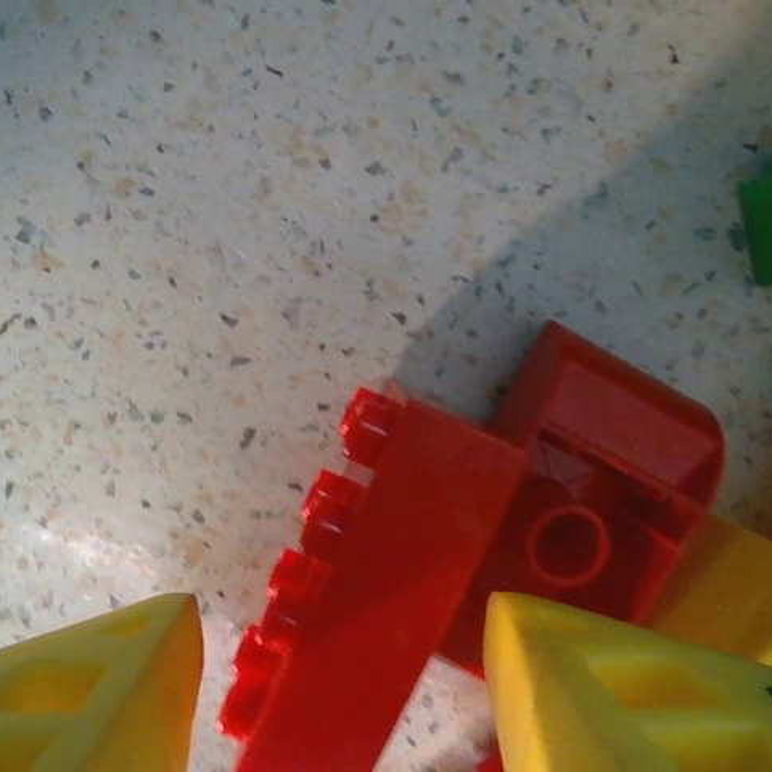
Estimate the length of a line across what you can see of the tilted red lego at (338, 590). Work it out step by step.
True size: about 2.6 cm
Opposite edges: (279, 563), (442, 637)
Size in pixels = sqrt((442 - 279)^2 + (637 - 563)^2) = 179 px
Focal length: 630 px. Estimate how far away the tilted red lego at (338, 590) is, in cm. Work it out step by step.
Depth = focal length * true size / size in pixels = 630 * 2.6 / 179 = 9.2 cm
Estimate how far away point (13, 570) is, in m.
0.120
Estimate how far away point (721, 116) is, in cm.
11.2
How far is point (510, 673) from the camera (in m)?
0.081
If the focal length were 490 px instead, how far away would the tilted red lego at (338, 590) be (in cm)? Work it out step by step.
Depth = focal length * true size / size in pixels = 490 * 2.6 / 179 = 7.1 cm
